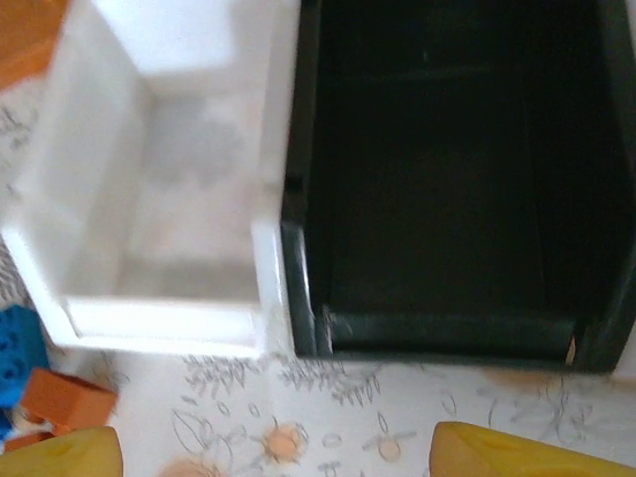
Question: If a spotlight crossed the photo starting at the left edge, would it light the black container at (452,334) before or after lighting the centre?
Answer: After.

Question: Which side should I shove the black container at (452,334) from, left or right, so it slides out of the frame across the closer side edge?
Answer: Left.

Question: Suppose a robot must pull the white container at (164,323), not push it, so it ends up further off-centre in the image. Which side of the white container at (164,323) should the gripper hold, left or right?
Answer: Left.

